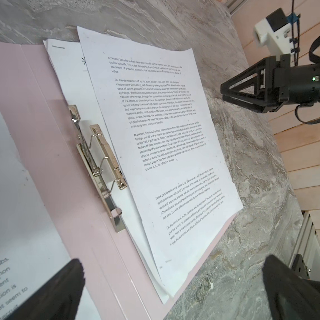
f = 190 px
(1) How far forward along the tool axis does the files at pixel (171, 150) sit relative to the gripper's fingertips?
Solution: Approx. 195 millimeters.
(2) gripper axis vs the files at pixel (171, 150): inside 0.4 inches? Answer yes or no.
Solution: No.
